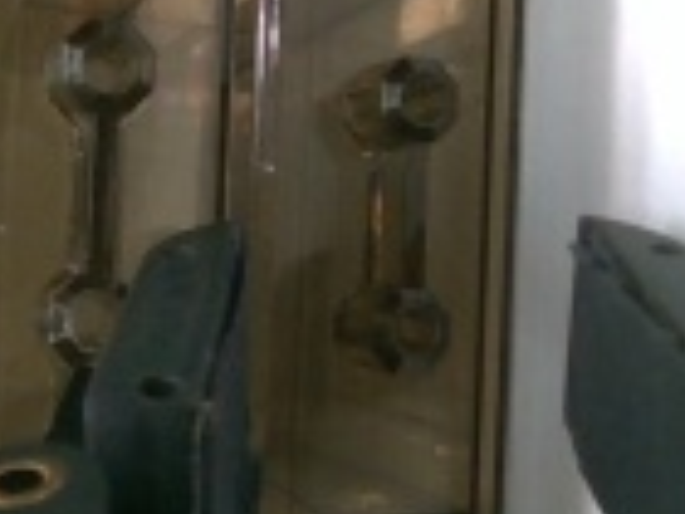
range to point column 266, row 496:
11.8 centimeters.
point column 433, row 325 z-depth:
12.8 centimeters.
point column 369, row 242 depth:
12.4 centimeters.
direct distance point column 516, row 330–point column 369, row 242:
2.2 centimeters.
point column 310, row 75 depth (from camera):
12.2 centimeters.
